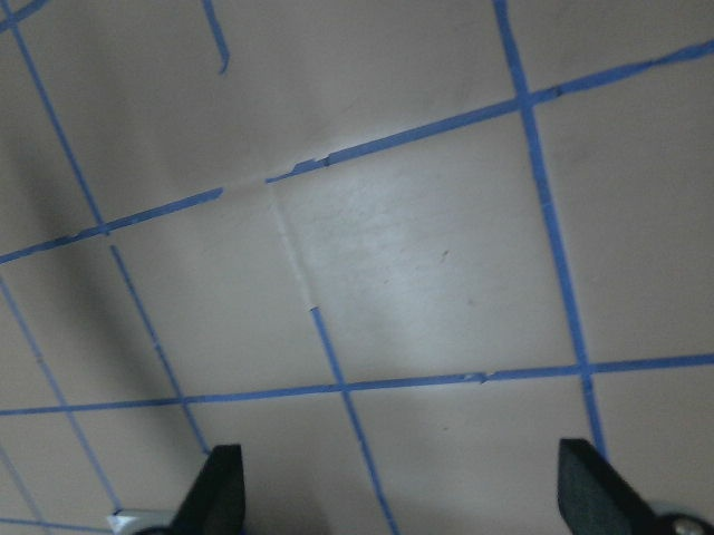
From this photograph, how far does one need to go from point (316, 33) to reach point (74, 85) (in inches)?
11.49

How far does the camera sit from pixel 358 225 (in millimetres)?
490

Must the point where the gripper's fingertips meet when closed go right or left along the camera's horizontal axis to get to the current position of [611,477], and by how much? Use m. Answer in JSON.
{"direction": "right", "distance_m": 0.047}

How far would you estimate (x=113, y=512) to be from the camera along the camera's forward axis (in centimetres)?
82.0

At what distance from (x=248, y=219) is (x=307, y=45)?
0.18 metres

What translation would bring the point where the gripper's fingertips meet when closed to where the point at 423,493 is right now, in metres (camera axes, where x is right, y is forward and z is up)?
(0.060, 0.413, -0.191)

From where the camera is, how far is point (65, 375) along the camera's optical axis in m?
0.74

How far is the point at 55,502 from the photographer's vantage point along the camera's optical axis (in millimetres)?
878

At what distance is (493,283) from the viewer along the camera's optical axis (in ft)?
1.51

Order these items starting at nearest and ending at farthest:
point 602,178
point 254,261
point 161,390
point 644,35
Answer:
point 644,35 < point 602,178 < point 254,261 < point 161,390

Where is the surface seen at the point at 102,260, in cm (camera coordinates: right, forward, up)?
(-31.3, 63.3, 1.1)

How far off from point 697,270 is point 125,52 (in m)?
0.55

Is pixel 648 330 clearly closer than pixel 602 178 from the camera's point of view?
No

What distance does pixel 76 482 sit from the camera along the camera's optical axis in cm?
82.8

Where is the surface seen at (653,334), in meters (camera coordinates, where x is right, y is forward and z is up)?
(0.244, 0.427, -0.055)

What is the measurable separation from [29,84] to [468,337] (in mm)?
549

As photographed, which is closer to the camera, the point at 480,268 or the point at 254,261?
the point at 480,268

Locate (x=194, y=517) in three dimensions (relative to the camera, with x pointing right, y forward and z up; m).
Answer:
(-0.035, 0.111, -0.053)

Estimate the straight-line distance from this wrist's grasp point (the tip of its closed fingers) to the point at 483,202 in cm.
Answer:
31.6

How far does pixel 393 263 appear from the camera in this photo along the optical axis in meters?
0.49

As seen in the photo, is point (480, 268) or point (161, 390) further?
point (161, 390)

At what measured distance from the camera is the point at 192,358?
0.63 metres

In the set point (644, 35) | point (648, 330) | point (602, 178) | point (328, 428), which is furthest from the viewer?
point (328, 428)

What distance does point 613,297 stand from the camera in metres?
0.43

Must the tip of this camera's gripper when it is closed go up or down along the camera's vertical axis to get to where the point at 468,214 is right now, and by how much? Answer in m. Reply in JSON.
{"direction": "up", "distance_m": 0.105}

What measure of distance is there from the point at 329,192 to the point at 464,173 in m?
0.13

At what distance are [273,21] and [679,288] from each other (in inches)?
15.84
